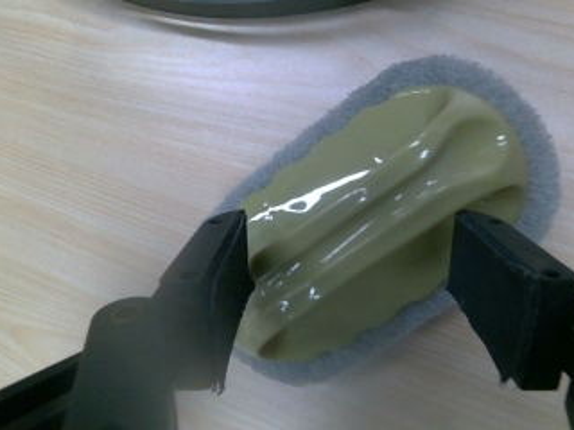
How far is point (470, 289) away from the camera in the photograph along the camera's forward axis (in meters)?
0.087

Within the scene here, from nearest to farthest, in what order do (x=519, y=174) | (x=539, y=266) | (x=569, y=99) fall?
(x=539, y=266), (x=519, y=174), (x=569, y=99)

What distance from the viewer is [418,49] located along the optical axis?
14.8 cm

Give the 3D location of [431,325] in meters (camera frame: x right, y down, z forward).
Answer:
(0.058, 0.044, 0.152)

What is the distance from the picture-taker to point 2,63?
8.17 inches

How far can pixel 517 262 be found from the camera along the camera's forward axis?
2.81 inches

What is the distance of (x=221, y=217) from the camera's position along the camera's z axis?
0.338 feet

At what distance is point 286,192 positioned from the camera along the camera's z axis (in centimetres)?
12.9

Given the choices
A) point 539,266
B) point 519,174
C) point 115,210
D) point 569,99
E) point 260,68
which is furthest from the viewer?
point 115,210

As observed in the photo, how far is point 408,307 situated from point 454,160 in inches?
2.39

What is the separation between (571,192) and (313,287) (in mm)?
103

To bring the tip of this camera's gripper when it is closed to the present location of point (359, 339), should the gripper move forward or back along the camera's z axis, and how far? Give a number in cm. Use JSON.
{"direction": "forward", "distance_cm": 4.4}

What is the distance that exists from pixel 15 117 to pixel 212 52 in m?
0.112

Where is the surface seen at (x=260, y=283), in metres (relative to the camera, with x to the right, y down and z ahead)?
(-0.008, 0.022, 0.124)

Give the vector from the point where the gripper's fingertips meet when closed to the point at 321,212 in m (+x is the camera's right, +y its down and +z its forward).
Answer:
(-0.007, -0.007, 0.001)

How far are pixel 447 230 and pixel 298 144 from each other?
74mm

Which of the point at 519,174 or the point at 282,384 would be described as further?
the point at 282,384

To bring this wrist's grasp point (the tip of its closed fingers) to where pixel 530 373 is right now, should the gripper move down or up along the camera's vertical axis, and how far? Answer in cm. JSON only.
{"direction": "down", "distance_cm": 2.3}

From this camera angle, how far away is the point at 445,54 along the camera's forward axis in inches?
5.71

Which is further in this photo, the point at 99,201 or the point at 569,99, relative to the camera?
the point at 99,201

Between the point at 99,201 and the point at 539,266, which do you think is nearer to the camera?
the point at 539,266

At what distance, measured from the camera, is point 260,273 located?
123mm

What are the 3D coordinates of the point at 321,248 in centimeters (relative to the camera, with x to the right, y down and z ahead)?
(1.1, 1.0, 11.5)

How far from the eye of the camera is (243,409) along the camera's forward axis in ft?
0.586

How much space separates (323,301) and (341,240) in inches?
0.79

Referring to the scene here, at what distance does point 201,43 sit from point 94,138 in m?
0.070

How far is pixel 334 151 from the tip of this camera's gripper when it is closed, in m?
0.032
